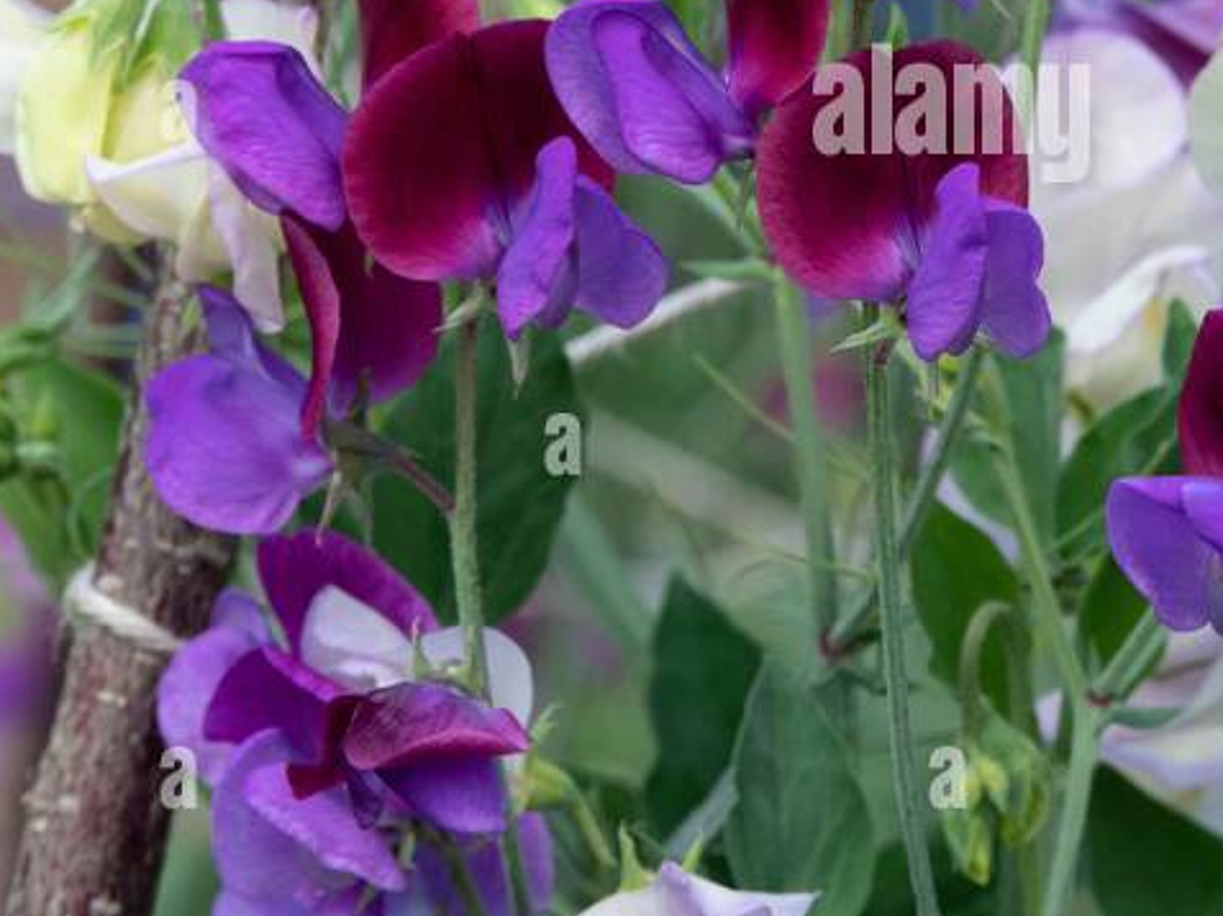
- Distance, the green stem located at [911, 760] to the deep purple sweet pea flower located at [496, 186]? In centimeters, please. Digits only.
= 7.8
- If I drew a straight line from point [811, 39] to point [816, 155], how long would it be? In centimeters, please. Digits only.
= 2.2
- Work out how far the green stem located at [911, 760] is from the camera's viewpoint. In centimeters, please. Digits only.
= 62.7
- I'd like the distance from the camera to the deep purple sweet pea flower located at [496, 186]. In centimeters, please. Digits only.
= 63.2
- What's the depth to point [665, 109]? In centimeters, please. Digits only.
= 61.7
- In this image, is point [816, 155] over 30 cm away from the camera? Answer yes or no.
= yes
